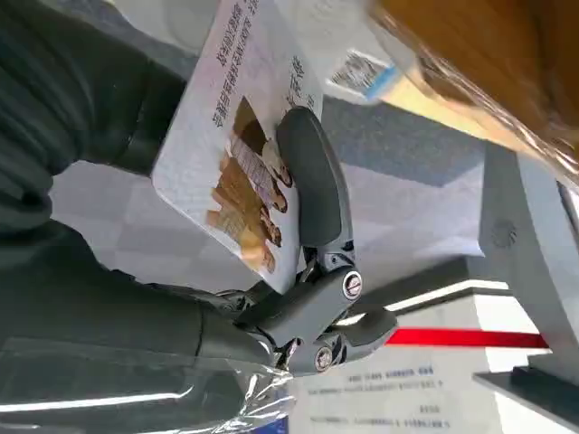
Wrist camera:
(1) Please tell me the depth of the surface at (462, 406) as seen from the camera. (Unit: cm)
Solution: About 280.3 centimetres
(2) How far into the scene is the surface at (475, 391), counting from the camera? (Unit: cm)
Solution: About 272.1 centimetres
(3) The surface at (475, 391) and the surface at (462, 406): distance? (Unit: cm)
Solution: About 17.6 centimetres
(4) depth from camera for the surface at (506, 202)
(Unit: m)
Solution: About 1.144 metres
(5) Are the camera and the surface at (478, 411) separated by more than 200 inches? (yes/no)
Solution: No
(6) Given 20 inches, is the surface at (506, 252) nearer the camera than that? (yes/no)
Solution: No
